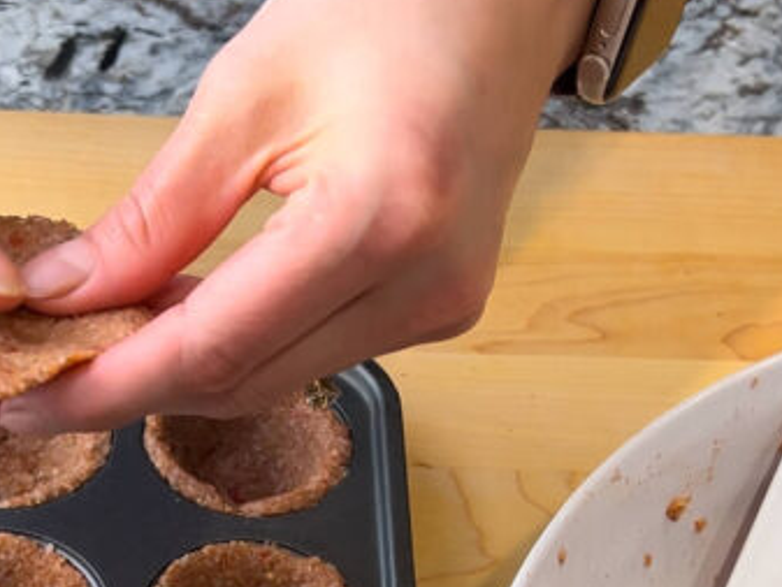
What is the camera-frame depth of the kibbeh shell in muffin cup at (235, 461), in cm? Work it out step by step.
Edges: (159, 474), (351, 443)
Actual size across the view ≈ 4.9 cm
Size in pixels = √((351 − 159)² + (474 − 443)²) = 194 px
Focal length ≈ 1850 px
Depth = focal length × actual size / size in pixels = 1850 × 4.9 / 194 = 46.7 cm
